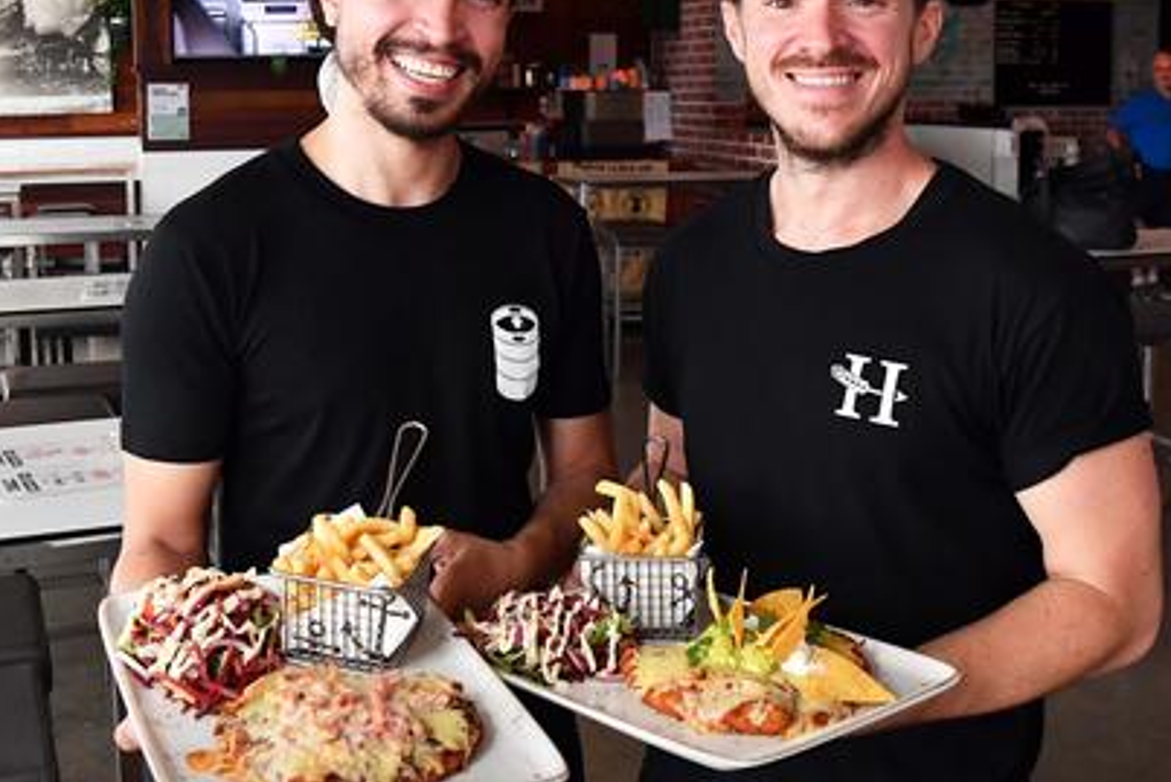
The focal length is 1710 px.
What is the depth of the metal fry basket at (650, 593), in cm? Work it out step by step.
Edges: (579, 580), (705, 588)
Real size: about 12.4 cm
Apparent size = sqrt((705 - 579)^2 + (588 - 580)^2) = 126 px
Distance from the camera = focal length * real size / apparent size = 1710 * 12.4 / 126 = 168.3 cm
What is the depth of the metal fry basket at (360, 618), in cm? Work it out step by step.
Edges: (279, 622), (423, 617)
Real size: about 13.8 cm
Apparent size = sqrt((423 - 279)^2 + (622 - 617)^2) = 144 px
Distance from the camera = focal length * real size / apparent size = 1710 * 13.8 / 144 = 163.9 cm
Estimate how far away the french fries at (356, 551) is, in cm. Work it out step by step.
Edges: (283, 544), (428, 553)
Real size: about 13.9 cm
Apparent size = sqrt((428 - 283)^2 + (553 - 544)^2) = 145 px
Distance from the camera = focal length * real size / apparent size = 1710 * 13.9 / 145 = 163.9 cm
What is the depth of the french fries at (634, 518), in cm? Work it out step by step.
Edges: (579, 521), (702, 521)
Real size: about 12.2 cm
Apparent size = 702 - 579 = 123 px
Distance from the camera = focal length * real size / apparent size = 1710 * 12.2 / 123 = 169.6 cm
